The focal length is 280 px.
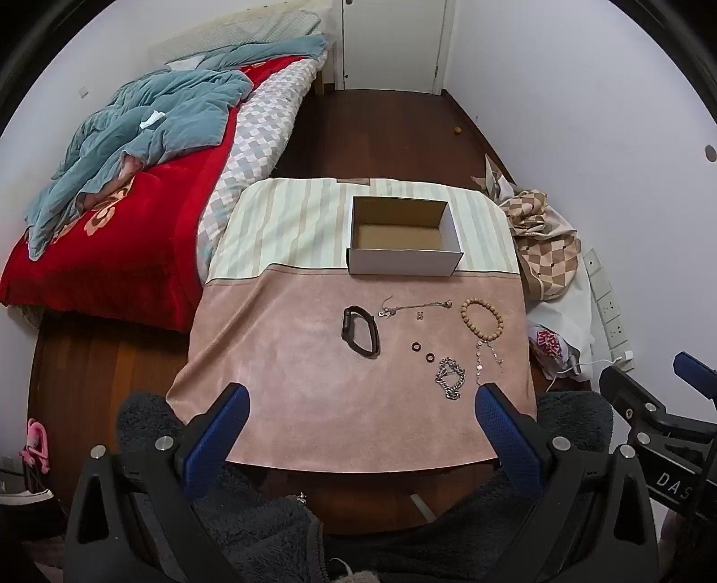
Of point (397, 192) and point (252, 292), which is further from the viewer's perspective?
point (397, 192)

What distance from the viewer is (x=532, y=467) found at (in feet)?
0.20

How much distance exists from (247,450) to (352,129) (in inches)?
68.99

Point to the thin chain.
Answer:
(412, 307)

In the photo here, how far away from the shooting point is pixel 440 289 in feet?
1.48

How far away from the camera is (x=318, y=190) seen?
0.55 m

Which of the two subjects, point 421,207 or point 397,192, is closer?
point 421,207

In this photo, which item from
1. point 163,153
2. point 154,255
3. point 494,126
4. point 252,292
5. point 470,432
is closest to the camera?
point 470,432

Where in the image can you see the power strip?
(608, 309)

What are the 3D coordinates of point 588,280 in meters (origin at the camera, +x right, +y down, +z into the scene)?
(0.810, -0.085, 0.725)

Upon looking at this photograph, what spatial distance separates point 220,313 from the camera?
1.368 feet

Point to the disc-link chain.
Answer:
[485,361]

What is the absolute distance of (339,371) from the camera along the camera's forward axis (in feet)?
1.27

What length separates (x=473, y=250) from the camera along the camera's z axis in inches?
19.35

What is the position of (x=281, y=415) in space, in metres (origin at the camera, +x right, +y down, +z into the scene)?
(-0.111, 0.157, 0.355)

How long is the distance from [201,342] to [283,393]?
0.547 ft

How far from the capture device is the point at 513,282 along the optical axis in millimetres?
462

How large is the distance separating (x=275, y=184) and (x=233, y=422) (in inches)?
22.99

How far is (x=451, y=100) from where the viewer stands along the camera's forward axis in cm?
171.8

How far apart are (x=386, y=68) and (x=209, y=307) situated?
2.38 m
